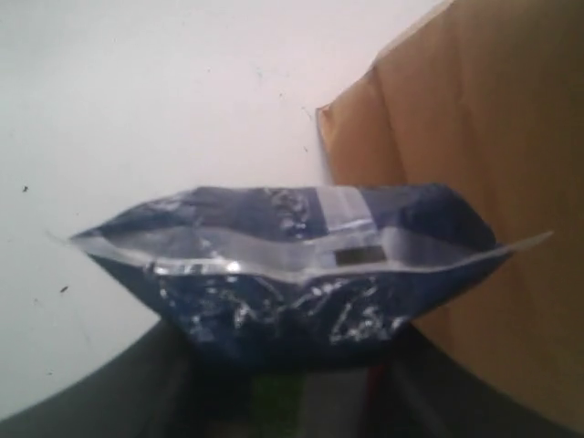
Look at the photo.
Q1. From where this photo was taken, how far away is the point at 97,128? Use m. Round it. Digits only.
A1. 0.27

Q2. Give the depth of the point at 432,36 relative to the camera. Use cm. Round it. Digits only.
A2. 20

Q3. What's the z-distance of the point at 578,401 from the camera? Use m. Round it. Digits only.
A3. 0.18

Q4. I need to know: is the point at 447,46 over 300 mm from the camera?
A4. no

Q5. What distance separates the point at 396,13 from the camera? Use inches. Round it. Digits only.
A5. 14

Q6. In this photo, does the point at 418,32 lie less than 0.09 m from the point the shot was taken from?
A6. no

